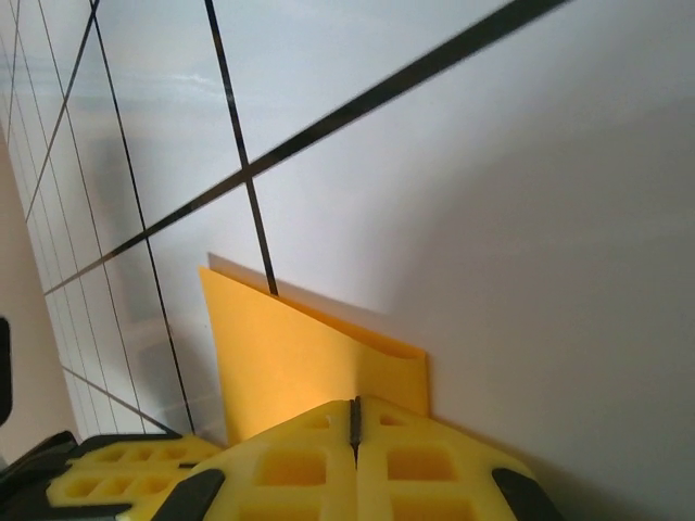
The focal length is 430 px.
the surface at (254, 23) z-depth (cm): 9.9
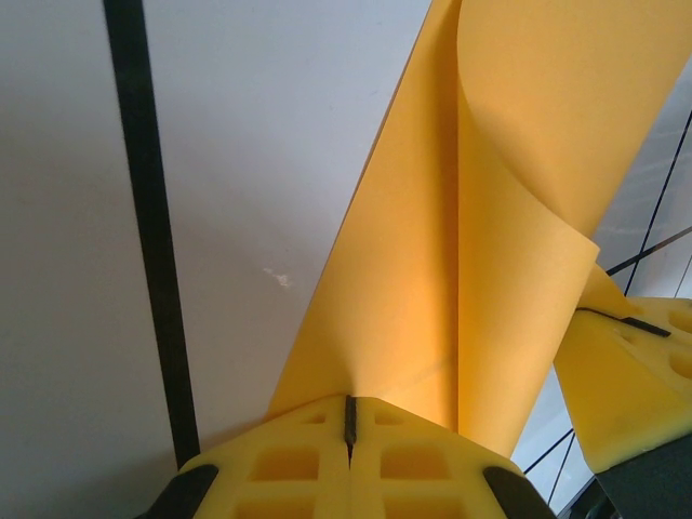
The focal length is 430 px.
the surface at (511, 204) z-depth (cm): 7.9
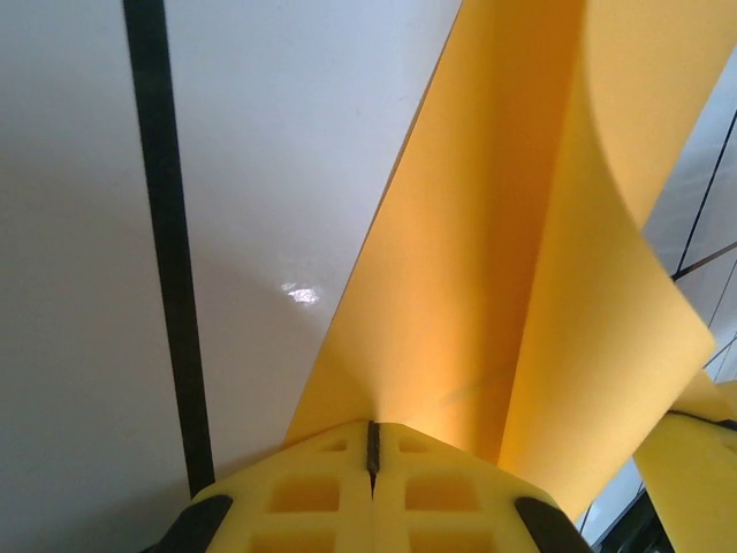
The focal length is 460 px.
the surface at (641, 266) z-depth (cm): 8.5
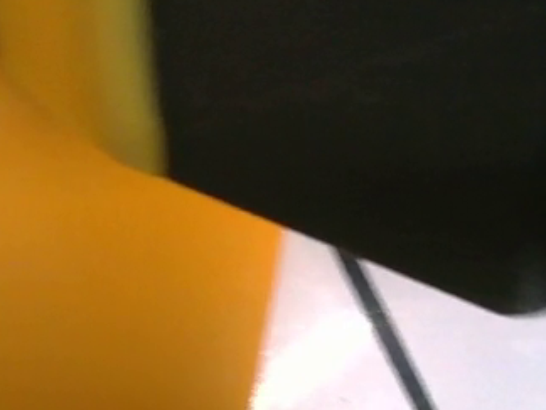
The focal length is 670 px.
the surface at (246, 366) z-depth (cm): 10.5
